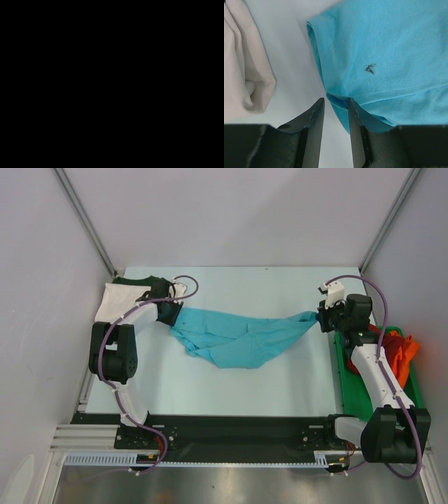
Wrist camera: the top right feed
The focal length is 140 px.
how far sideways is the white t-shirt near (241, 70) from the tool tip 10.7 centimeters left.
